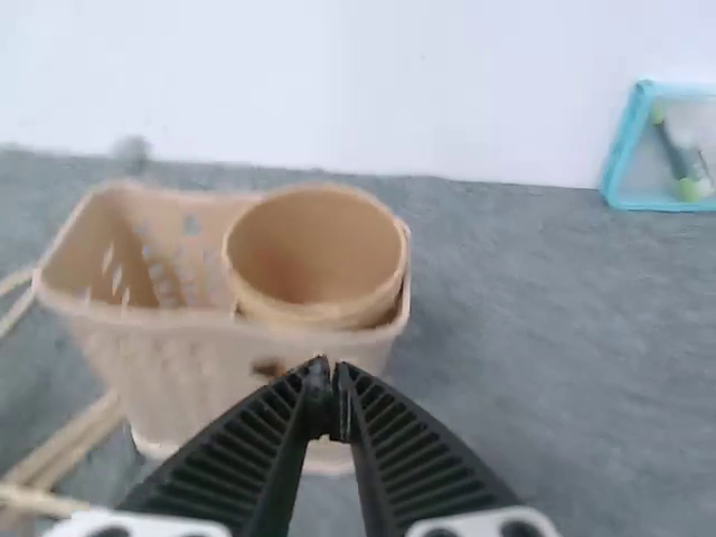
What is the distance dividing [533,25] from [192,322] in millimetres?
399

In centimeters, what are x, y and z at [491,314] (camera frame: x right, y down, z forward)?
(10.1, 3.8, 41.8)

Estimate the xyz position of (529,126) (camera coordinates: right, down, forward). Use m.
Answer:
(0.165, -0.146, 0.520)

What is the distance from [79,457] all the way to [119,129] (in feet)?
1.252

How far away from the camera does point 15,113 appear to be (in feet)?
1.855

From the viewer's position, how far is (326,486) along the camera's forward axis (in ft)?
1.049

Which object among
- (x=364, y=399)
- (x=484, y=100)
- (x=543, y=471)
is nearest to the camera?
(x=364, y=399)

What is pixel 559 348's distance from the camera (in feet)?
1.309

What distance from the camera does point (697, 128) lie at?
49.9 centimetres

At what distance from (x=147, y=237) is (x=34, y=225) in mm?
283

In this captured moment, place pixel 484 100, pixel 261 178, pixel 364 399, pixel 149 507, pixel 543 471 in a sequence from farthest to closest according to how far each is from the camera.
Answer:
pixel 261 178 > pixel 484 100 > pixel 543 471 > pixel 364 399 > pixel 149 507

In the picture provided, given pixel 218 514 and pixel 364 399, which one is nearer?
pixel 218 514

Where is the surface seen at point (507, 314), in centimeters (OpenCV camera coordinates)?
(11.5, 3.8, 41.9)

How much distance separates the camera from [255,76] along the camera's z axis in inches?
20.04

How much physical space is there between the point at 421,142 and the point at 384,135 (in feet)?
0.133

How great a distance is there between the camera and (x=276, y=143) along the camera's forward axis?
56.3cm

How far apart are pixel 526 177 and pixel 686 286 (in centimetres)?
19.5

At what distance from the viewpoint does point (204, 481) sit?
8.4 cm

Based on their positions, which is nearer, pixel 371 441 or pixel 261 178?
pixel 371 441

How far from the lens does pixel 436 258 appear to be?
1.495 feet

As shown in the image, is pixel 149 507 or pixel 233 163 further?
pixel 233 163

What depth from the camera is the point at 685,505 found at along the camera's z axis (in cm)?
32.2

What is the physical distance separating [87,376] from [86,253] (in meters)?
0.153
